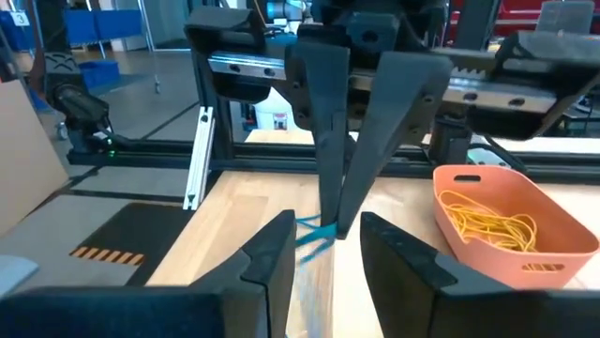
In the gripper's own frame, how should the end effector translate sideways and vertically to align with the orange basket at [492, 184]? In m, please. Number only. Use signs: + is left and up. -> [-0.226, -0.091]
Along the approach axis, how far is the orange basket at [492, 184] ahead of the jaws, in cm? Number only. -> 25.0
